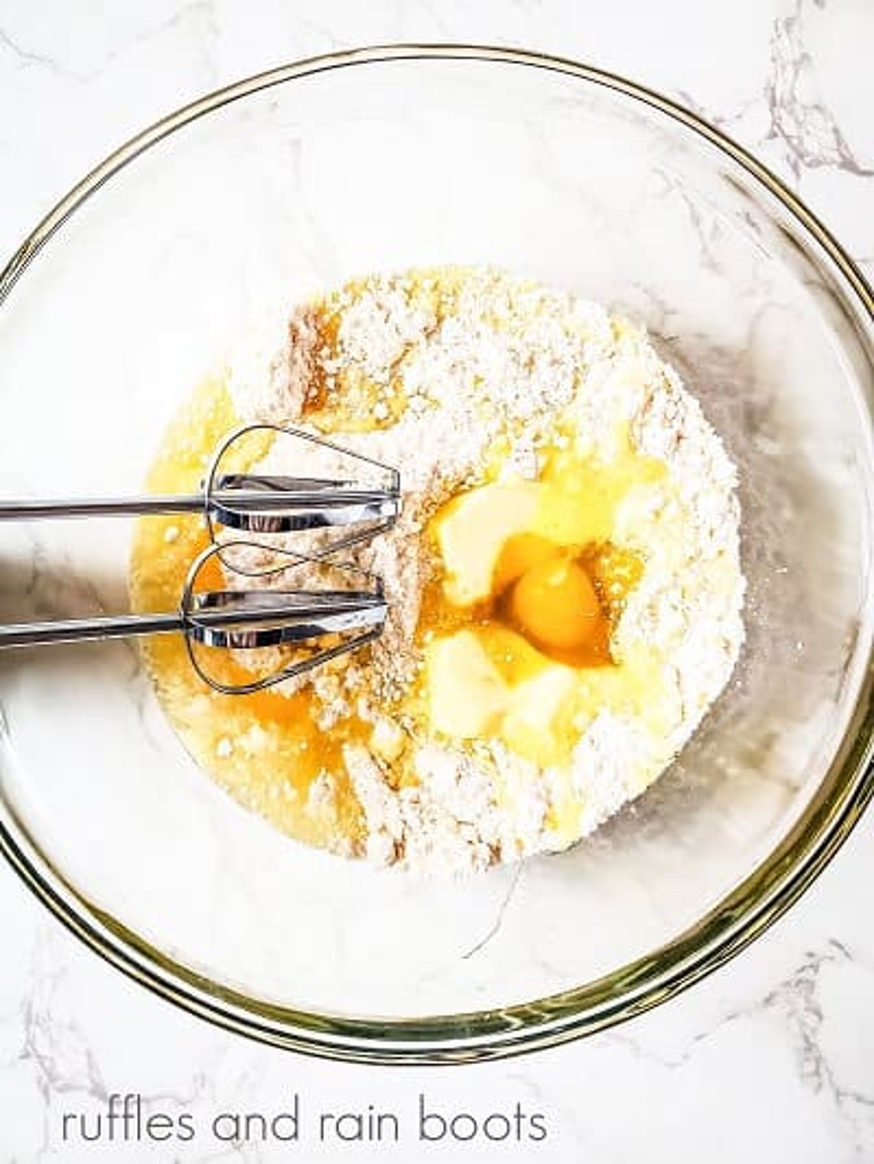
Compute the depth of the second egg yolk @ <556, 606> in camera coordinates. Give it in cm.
70.2 centimetres
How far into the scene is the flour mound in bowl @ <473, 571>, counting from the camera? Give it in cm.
70.7 centimetres
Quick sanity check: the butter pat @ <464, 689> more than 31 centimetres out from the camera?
yep
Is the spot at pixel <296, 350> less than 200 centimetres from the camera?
yep
